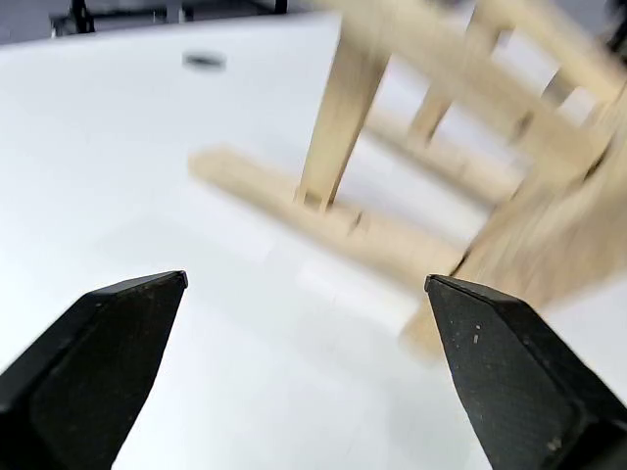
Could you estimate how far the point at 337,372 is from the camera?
0.534 ft

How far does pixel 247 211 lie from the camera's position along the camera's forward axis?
0.230m

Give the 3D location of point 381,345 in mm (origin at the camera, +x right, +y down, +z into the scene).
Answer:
(41, 53, 176)

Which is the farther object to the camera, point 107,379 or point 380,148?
point 380,148

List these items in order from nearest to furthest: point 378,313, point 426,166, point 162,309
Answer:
point 162,309, point 378,313, point 426,166

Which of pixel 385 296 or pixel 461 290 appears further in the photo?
pixel 385 296

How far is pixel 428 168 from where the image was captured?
0.308m

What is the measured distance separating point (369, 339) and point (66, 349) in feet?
0.494

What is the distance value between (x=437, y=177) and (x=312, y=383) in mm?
242

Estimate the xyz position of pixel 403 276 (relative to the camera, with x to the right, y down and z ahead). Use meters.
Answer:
(0.062, 0.014, 0.204)

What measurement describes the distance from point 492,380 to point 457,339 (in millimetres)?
16

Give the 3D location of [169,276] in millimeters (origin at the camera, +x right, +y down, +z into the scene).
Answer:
(-44, 6, 91)

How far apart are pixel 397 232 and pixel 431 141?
176mm

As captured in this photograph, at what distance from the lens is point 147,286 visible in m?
0.079

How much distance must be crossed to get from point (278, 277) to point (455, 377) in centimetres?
13.2

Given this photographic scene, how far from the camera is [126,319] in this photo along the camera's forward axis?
0.069 meters

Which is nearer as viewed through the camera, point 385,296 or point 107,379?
point 107,379

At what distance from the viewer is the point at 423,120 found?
1.033ft

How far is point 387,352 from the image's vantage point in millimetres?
174

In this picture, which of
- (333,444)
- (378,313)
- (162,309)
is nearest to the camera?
(162,309)

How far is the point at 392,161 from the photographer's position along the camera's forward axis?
30.6 centimetres

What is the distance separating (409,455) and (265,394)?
0.245ft

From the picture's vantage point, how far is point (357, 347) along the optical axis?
0.174 meters
